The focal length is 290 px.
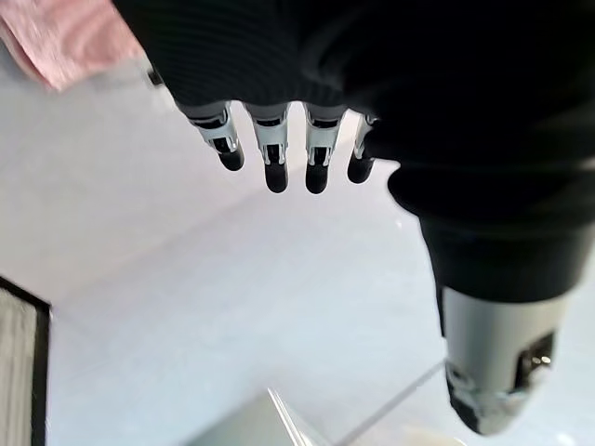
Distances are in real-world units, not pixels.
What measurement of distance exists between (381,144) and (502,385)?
0.103m

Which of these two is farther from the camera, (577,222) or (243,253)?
(243,253)

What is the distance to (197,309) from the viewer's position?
0.951 meters

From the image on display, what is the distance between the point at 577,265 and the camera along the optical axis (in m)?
0.070

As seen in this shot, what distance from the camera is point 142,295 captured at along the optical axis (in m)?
1.014

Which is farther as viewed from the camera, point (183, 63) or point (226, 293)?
point (226, 293)

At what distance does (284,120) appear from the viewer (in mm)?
129

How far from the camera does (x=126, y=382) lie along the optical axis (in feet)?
2.714

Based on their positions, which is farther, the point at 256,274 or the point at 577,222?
the point at 256,274

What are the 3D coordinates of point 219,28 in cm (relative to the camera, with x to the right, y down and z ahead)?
(-1.8, -4.6, 6.3)

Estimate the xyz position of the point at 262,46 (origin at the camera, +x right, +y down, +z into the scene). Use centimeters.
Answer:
(-0.9, -4.5, 6.7)

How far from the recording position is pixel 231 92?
80mm

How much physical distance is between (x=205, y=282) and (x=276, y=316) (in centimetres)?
29.6

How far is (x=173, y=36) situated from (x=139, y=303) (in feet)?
3.594

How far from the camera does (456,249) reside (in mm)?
78

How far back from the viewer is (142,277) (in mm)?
1066

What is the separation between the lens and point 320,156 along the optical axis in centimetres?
15.8

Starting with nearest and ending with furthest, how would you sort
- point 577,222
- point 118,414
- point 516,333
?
point 577,222 < point 516,333 < point 118,414

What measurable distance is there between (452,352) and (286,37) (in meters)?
0.120

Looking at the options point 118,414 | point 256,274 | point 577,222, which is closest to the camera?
point 577,222

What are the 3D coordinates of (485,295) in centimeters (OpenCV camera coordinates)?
(5.1, 1.5, 8.2)

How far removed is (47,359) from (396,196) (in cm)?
121.2

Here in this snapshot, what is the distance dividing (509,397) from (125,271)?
123.2 cm
